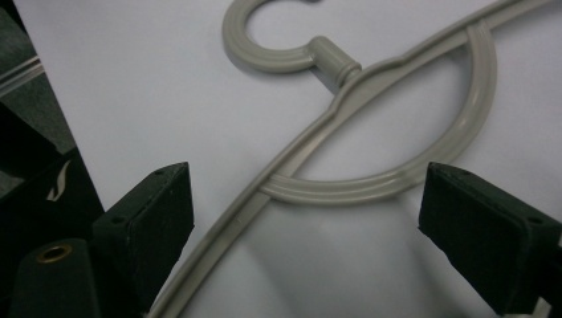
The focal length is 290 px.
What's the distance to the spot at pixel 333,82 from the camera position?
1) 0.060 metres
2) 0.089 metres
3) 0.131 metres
3) 0.131 metres

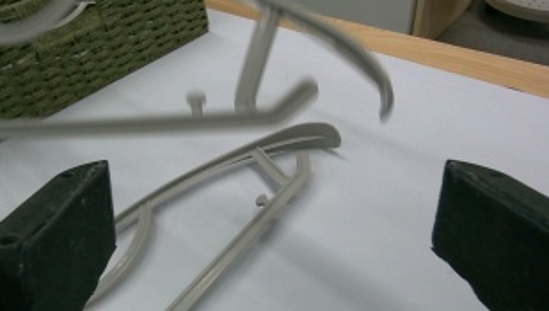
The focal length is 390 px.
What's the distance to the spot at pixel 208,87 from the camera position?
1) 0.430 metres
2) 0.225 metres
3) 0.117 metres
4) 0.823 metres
1) 0.430 metres

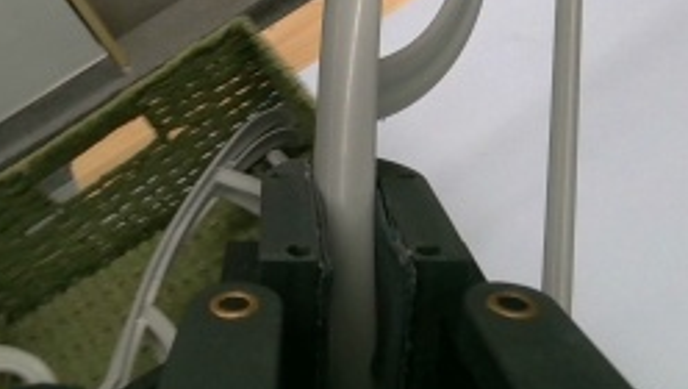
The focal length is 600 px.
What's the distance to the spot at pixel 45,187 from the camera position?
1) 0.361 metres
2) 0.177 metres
1) 0.361 metres

